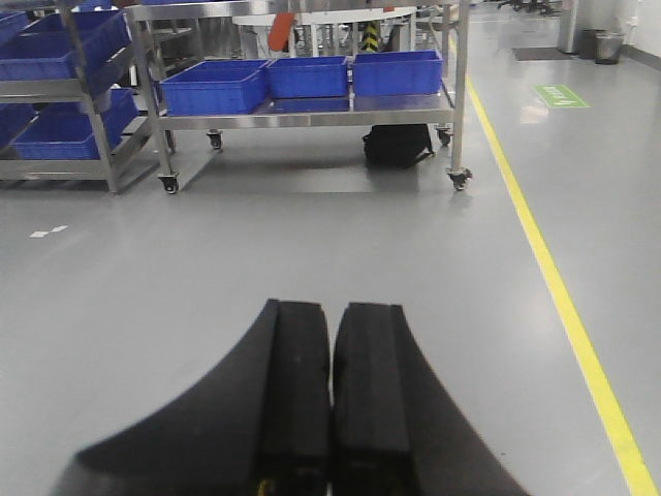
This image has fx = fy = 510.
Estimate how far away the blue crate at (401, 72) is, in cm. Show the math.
Physical size ≈ 42.8 cm
Opposite edges: (354, 75), (441, 71)
Size in pixels = √((441 - 354)² + (75 - 71)²) = 87 px
Distance = focal length × physical size / size in pixels = 510 × 42.8 / 87 = 250.9 cm
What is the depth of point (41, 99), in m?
2.431
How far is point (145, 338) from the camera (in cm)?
155.8
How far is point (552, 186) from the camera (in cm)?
234.7
